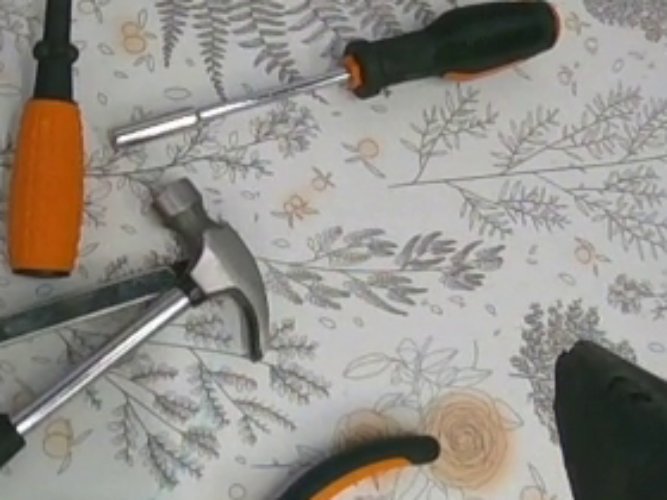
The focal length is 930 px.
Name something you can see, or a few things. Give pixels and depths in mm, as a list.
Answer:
- black-handled screwdriver (444, 48): 385 mm
- orange-handled screwdriver (53, 115): 326 mm
- hammer (175, 298): 343 mm

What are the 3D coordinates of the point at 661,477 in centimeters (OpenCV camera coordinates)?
(3.9, 2.7, 11.1)

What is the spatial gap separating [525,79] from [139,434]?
0.755ft

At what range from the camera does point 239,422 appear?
0.354 m

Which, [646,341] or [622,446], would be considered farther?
[646,341]

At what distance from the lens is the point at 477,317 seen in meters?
0.392

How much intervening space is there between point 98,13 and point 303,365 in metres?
0.164

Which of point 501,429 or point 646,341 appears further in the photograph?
point 646,341

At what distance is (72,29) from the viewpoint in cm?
36.6

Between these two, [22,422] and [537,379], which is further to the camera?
[537,379]

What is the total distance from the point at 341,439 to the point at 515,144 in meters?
0.152

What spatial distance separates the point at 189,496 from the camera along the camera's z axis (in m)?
0.343

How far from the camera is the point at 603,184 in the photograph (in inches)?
16.69

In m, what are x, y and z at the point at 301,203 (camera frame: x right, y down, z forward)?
(-0.014, -0.019, 0.380)

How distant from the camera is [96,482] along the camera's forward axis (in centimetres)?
33.4

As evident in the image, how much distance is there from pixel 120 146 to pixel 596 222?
211 mm

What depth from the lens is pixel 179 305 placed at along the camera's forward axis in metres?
0.343

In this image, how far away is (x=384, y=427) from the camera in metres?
0.371
